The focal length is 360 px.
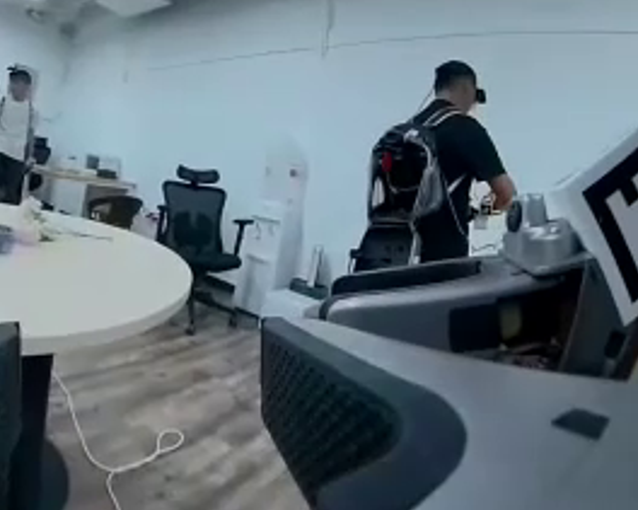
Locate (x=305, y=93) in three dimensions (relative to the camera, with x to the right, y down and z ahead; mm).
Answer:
(-44, -1354, 3030)

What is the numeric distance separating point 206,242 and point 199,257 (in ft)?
1.37

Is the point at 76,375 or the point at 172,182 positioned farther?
the point at 172,182

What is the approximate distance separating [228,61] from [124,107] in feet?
5.49

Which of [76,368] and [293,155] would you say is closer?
[76,368]

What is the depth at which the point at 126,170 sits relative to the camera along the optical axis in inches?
153.91

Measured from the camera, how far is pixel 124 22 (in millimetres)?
3874

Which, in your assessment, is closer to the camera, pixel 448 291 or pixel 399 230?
pixel 448 291

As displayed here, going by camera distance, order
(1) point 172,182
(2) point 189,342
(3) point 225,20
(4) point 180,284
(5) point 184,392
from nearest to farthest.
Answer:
(4) point 180,284, (5) point 184,392, (2) point 189,342, (1) point 172,182, (3) point 225,20

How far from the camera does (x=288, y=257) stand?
300.8 cm

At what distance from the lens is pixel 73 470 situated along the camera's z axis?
975mm

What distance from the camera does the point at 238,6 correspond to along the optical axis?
3.20 m

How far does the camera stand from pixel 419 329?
18.2 centimetres

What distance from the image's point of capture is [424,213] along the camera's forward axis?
4.885ft

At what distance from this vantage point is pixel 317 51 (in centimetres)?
296.0

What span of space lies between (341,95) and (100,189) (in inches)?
127.33

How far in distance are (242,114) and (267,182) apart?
852mm

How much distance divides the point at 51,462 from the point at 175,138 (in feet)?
11.08

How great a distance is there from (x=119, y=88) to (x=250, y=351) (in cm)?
378.8

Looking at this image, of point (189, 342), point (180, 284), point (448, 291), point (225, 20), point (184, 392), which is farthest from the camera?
point (225, 20)

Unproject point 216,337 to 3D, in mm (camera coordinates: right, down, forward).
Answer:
(-629, 552, 2397)

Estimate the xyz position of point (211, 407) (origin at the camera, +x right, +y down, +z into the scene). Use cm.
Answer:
(-43.0, 70.0, 163.5)

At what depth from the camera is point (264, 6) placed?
3097 mm
